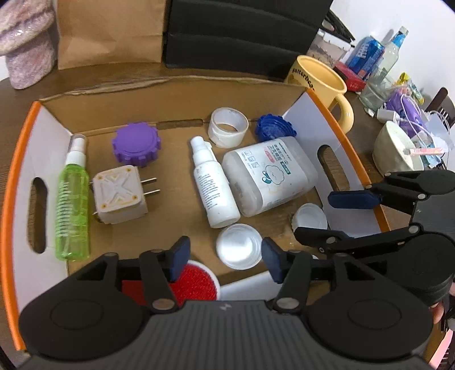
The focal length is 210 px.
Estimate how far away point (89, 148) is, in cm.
20.4
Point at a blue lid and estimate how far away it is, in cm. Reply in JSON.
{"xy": [274, 128], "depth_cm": 26.0}
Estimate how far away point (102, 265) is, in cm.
8.2
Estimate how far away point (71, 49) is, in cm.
23.8
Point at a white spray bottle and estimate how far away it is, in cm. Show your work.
Location: (212, 182)
Endpoints: (196, 186), (225, 176)
Size in the image = sqrt((225 - 196)**2 + (186 - 176)**2) = 31 px
Actual size ~ 2.9 cm
Distance = focal length * actual size / size in the image = 210 * 2.9 / 31 = 19.6 cm
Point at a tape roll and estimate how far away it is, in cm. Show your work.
Location: (227, 127)
Endpoints: (209, 123), (246, 134)
Size in the image = sqrt((246 - 209)**2 + (134 - 123)**2) = 39 px
Actual size ~ 4.4 cm
Distance = focal length * actual size / size in the image = 210 * 4.4 / 39 = 23.7 cm
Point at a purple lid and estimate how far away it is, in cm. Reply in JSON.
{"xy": [136, 143], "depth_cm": 20.3}
